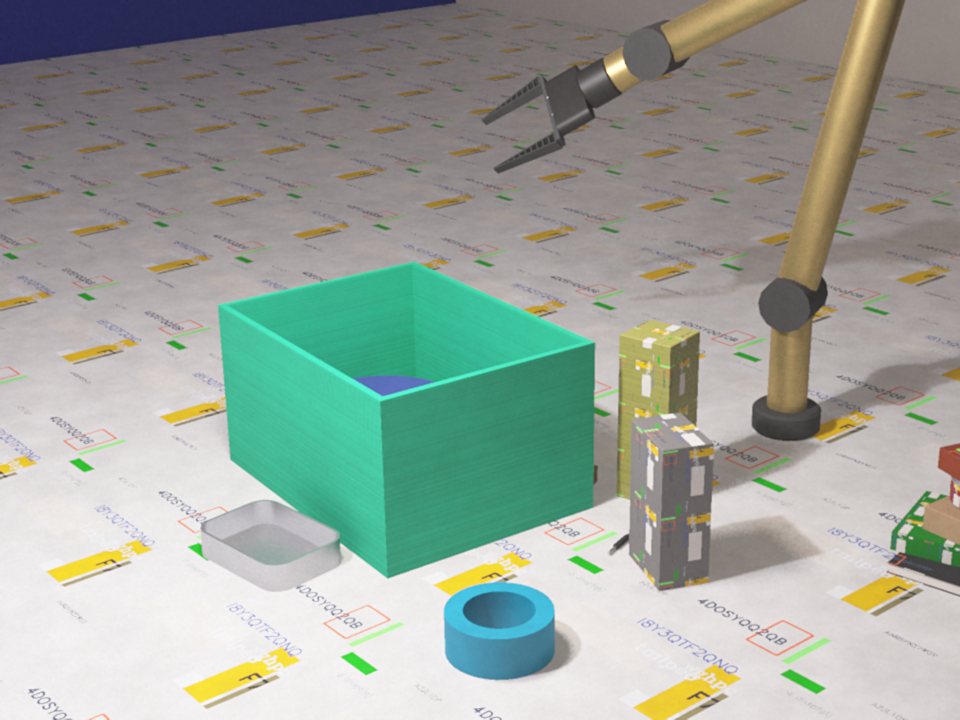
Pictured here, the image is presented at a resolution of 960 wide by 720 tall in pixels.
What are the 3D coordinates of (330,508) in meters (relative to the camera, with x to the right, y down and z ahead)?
(-0.178, 0.177, 1.849)

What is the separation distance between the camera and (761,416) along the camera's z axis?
6.911ft

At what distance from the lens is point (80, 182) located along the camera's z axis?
345.7cm

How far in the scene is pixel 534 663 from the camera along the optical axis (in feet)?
5.168

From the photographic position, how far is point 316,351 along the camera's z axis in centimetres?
209.1

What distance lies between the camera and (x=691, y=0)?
495.9cm

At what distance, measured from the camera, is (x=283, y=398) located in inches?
74.42

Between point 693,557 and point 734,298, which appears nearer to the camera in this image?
point 693,557

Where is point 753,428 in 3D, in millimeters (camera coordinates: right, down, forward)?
(376, 94, 2131)

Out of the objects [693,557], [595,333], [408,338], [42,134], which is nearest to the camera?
[693,557]

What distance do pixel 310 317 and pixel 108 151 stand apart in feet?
6.046

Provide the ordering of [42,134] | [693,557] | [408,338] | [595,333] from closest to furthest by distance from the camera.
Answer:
[693,557], [408,338], [595,333], [42,134]

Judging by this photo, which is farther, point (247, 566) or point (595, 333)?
point (595, 333)

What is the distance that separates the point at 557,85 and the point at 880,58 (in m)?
0.480

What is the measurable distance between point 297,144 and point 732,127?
1079 mm

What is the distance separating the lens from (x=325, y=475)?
6.038 feet

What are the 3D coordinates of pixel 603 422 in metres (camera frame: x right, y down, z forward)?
(0.173, 0.088, 2.170)

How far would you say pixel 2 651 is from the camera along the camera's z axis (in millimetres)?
1634

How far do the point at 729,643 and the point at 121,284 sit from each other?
1.526 meters

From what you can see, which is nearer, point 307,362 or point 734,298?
point 307,362

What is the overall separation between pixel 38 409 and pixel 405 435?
0.766 m

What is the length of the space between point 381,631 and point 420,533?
0.152m

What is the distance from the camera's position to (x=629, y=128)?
3871 millimetres
